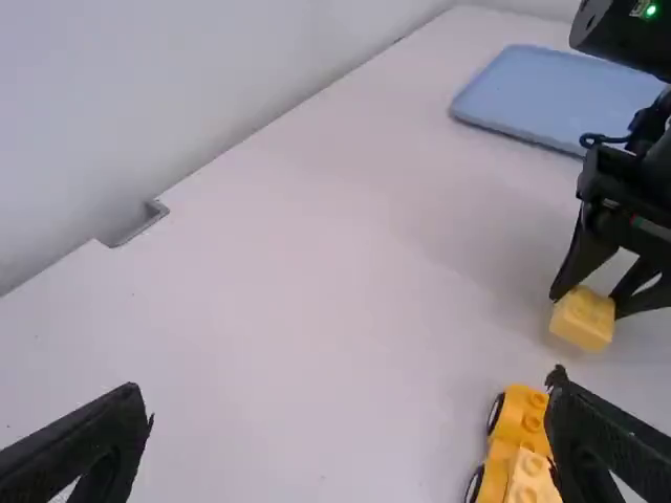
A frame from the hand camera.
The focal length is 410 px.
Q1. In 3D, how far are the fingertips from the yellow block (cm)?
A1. 24.0

